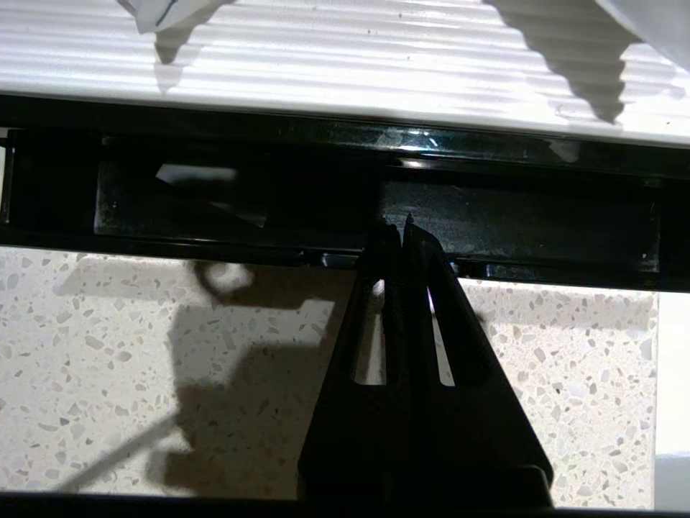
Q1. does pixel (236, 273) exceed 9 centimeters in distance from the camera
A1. yes

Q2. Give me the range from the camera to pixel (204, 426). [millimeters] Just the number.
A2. 172

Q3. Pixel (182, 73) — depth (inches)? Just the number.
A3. 4.3

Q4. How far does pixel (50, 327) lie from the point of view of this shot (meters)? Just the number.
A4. 0.174

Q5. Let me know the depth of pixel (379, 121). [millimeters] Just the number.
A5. 109

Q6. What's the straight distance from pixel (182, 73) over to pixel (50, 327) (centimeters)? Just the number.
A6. 11.7

